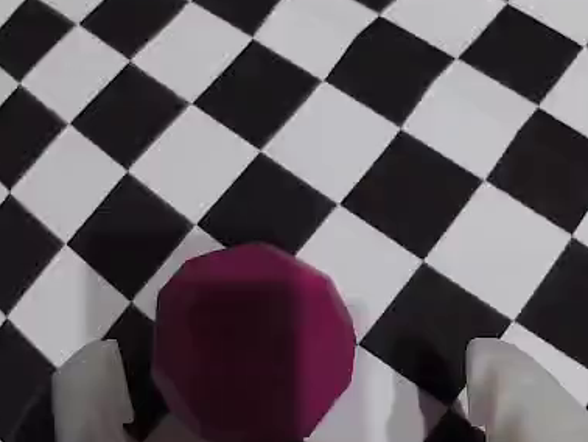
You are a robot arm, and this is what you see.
camera-to-point at (579,234) distance	15.6cm
camera-to-point at (21,349) distance	16.5cm
camera-to-point at (129,56) distance	18.9cm
camera-to-point at (528,308) distance	15.3cm
camera-to-point at (161,340) distance	13.5cm
camera-to-point at (548,330) distance	15.0cm
the point at (0,252) z distance from camera	17.4cm
the point at (129,56) → the point at (161,340) length	8.0cm
